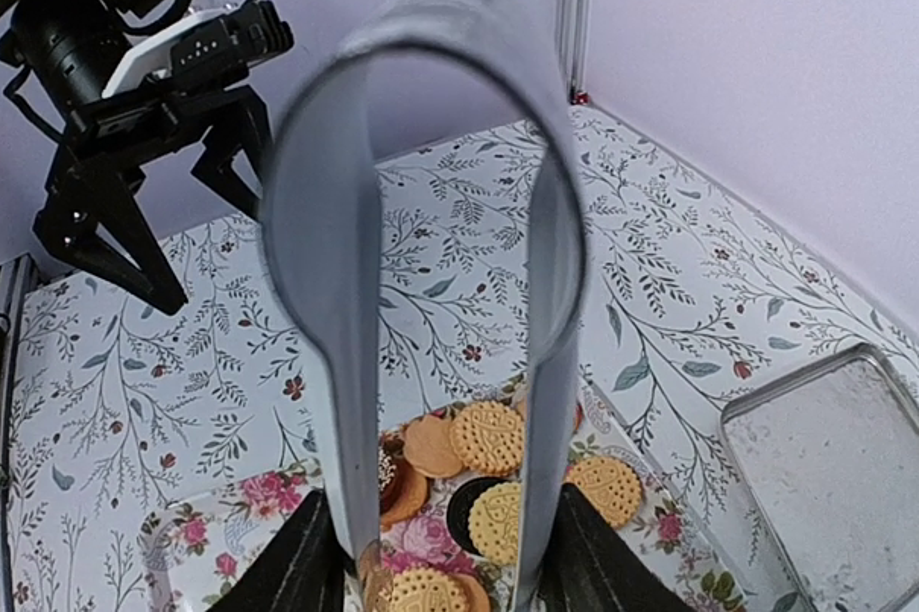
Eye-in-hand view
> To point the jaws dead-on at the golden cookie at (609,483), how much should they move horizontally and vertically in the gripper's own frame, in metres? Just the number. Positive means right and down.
(0.099, 0.147)
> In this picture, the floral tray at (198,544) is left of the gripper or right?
left
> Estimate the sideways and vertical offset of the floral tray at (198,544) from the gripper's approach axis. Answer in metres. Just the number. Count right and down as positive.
(-0.142, 0.181)
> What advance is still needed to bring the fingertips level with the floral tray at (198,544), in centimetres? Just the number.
8.9
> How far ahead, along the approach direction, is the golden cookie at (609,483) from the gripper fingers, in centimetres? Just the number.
11.6
